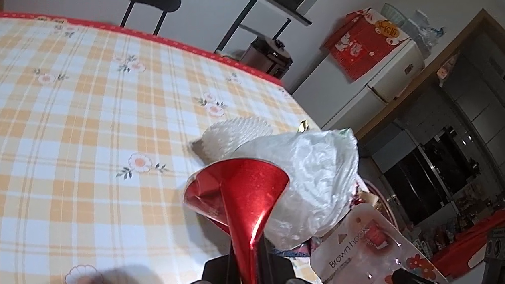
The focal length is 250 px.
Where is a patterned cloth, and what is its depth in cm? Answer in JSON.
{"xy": [61, 130], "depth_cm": 24.4}
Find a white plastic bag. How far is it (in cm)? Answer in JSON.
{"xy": [320, 162], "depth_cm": 26.4}
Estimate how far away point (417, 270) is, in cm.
20.3
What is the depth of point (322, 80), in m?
1.792
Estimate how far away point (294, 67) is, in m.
1.926
